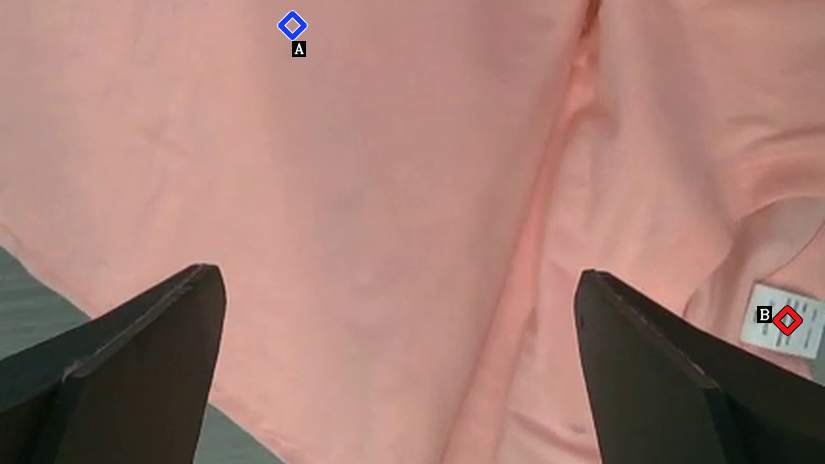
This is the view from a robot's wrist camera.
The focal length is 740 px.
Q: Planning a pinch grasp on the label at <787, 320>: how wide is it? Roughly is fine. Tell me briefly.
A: 3 cm, roughly.
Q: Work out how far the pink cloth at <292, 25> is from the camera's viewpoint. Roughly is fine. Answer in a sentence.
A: The camera is 38 cm from the pink cloth at <292, 25>.
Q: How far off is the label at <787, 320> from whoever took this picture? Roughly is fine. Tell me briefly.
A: 32 cm from the camera.
